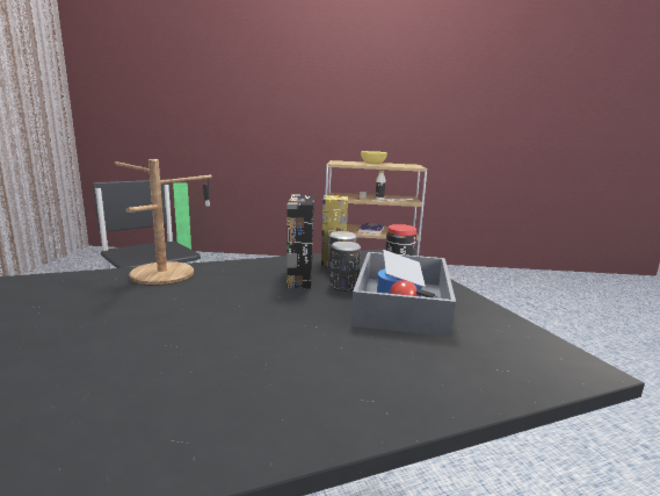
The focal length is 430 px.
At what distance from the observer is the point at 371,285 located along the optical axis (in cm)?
110.0

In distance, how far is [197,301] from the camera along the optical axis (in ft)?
3.18

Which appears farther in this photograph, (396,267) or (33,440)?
(396,267)

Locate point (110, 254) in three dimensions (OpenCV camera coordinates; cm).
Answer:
(-123.4, 4.1, 246.6)

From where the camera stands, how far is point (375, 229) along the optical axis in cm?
257.5

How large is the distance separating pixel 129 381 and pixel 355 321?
41.7 centimetres

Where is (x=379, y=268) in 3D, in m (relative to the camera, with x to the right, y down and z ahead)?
(0.133, 0.056, 1.135)

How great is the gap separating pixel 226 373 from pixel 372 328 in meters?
0.31

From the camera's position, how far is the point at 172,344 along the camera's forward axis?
778mm

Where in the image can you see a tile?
(403, 268)

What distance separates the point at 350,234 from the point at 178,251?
5.580 ft

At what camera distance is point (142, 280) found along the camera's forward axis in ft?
3.46

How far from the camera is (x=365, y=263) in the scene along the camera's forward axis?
1039 mm

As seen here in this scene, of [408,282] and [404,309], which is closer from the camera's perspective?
[404,309]

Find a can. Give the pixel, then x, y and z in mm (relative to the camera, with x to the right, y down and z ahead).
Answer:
(345, 265), at (37, 43, 1038)

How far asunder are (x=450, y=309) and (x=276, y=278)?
0.49 m

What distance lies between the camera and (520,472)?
1.57m

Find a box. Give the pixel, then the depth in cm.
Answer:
[332, 221], 121.1 cm

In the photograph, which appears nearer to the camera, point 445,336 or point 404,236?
point 445,336

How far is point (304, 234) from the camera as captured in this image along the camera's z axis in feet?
3.39
